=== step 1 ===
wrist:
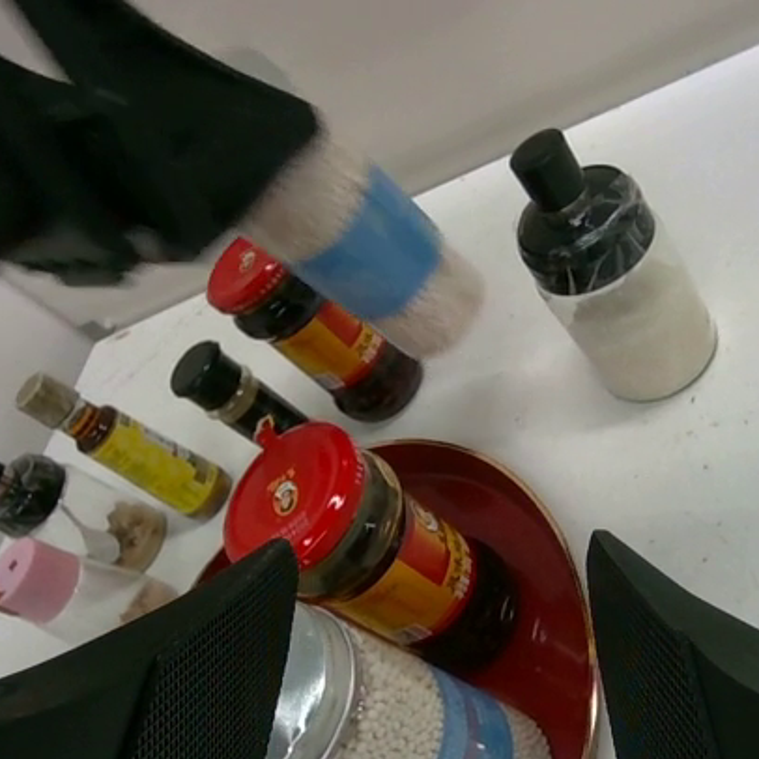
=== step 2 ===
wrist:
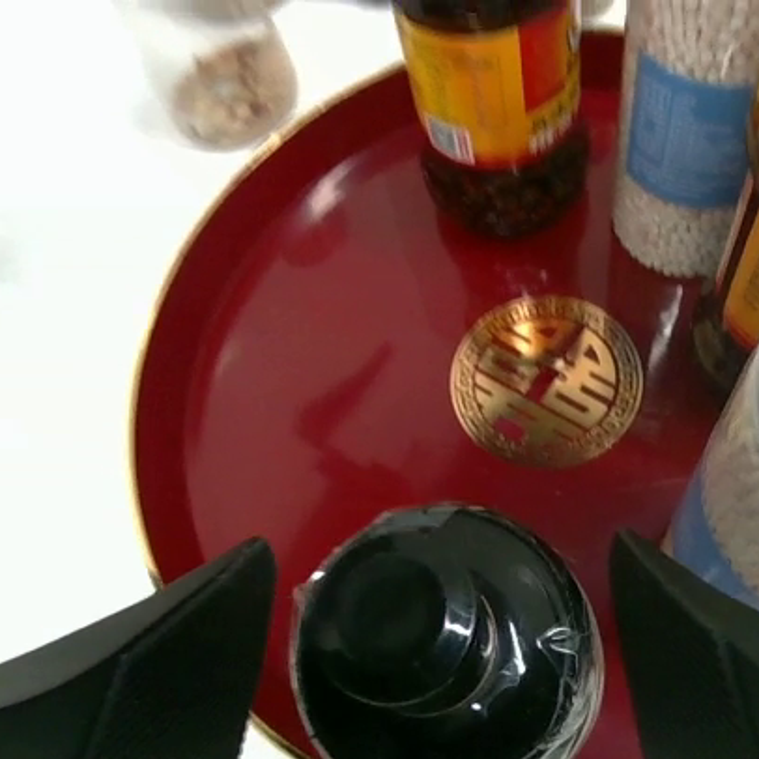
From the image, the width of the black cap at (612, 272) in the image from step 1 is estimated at 52 millimeters.
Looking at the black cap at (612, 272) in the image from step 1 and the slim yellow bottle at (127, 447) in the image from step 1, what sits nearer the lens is the black cap.
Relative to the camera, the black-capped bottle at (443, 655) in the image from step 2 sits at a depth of 100 millimeters.
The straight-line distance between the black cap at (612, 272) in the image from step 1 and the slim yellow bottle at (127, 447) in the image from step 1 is 346 millimeters.
